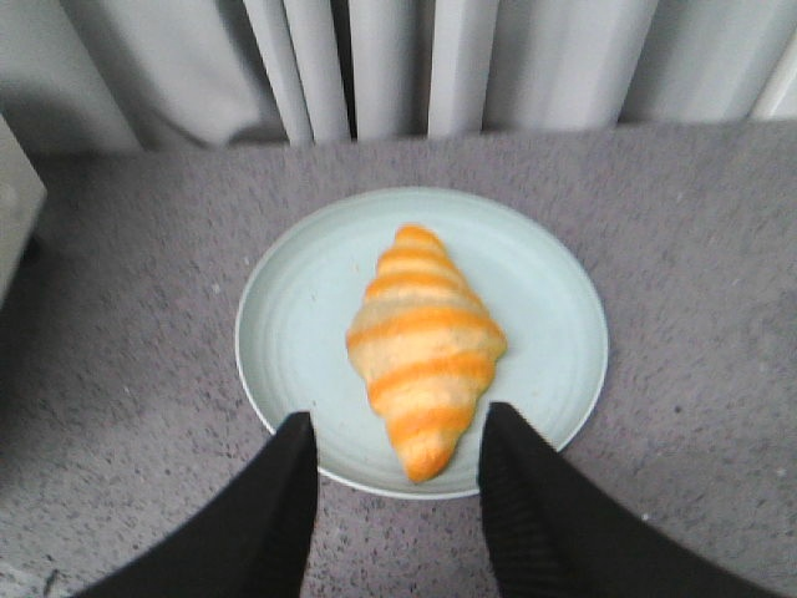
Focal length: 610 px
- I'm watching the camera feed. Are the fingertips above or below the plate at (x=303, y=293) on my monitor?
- Below.
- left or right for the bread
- Right.
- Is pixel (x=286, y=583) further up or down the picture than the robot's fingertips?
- Down.
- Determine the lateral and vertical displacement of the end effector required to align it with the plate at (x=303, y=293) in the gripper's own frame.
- 5.8 centimetres to the left, 6.4 centimetres down.
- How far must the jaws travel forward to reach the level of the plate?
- 25.0 centimetres.
